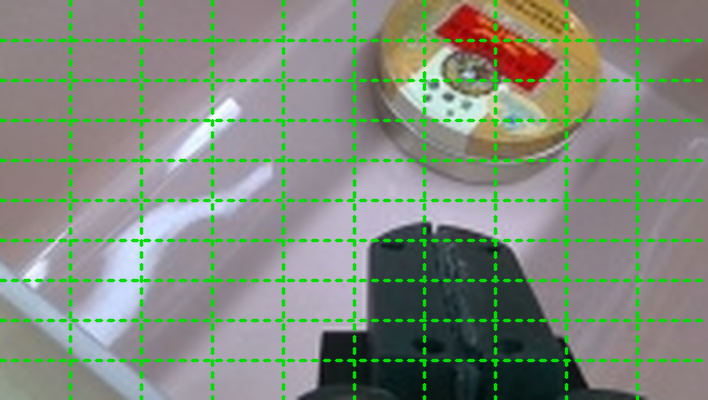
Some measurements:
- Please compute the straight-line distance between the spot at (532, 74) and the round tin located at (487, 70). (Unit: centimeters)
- Just about 1.3 centimetres.
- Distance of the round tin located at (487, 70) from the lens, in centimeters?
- Approximately 23.9 centimetres.
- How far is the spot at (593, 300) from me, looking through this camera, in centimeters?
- Estimated at 22.9 centimetres.
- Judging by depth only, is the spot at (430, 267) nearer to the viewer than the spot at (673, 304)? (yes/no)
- yes
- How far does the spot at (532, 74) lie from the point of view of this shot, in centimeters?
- Depth: 23.9 centimetres.
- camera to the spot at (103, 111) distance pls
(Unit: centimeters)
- It's about 22.1 centimetres away.
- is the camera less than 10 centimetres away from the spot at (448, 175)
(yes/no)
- no
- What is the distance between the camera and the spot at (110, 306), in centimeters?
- Maybe 21.5 centimetres.
